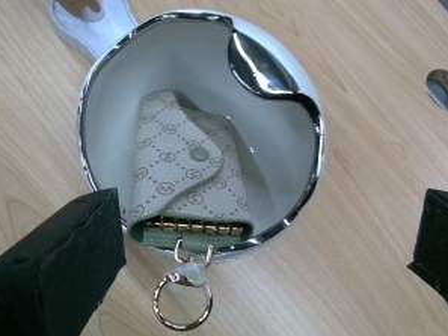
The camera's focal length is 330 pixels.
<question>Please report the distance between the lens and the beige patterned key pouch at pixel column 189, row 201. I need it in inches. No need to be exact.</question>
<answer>Looks like 6 in.</answer>
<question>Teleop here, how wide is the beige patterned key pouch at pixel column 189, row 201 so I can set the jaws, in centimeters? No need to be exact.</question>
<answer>It measures about 6 cm.</answer>
